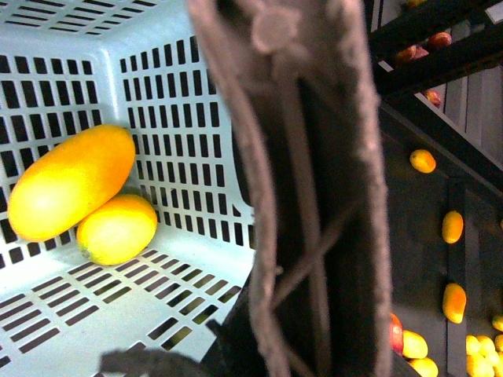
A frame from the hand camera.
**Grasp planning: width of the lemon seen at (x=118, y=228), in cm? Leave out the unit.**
7

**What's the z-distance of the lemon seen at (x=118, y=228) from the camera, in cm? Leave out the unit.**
28

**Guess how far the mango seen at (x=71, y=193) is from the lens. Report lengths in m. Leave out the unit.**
0.24

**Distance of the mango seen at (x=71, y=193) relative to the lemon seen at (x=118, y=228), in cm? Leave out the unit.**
5

